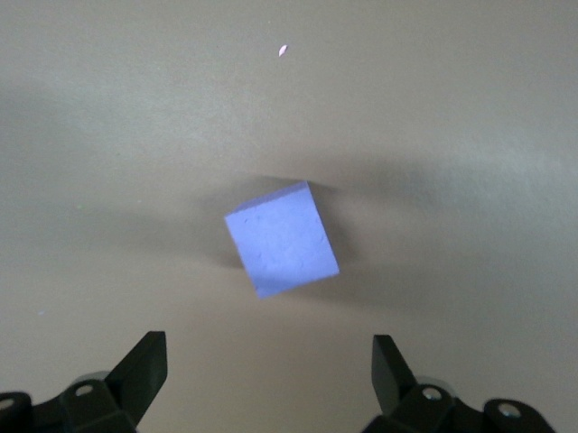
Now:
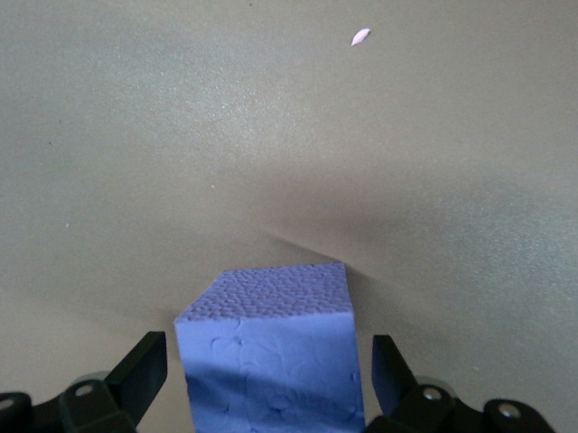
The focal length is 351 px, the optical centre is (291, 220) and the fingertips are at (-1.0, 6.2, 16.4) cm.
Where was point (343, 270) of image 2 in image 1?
[309, 193]
